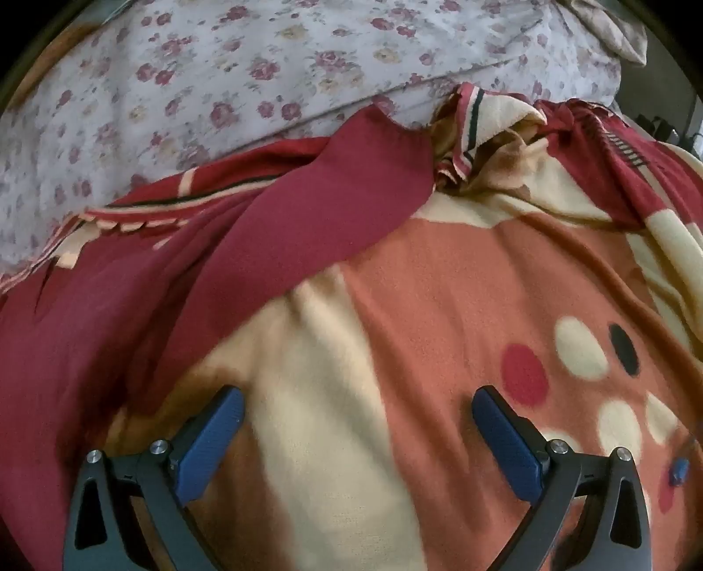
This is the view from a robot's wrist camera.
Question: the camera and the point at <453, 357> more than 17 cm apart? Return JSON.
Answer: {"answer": false}

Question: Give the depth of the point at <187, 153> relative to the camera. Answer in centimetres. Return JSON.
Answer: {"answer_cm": 19.4}

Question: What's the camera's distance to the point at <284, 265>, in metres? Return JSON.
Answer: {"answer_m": 0.132}

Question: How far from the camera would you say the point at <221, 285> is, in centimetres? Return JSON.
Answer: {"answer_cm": 12.2}

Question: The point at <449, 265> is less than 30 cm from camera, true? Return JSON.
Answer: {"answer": true}

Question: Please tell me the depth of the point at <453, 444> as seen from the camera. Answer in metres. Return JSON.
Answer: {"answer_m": 0.088}

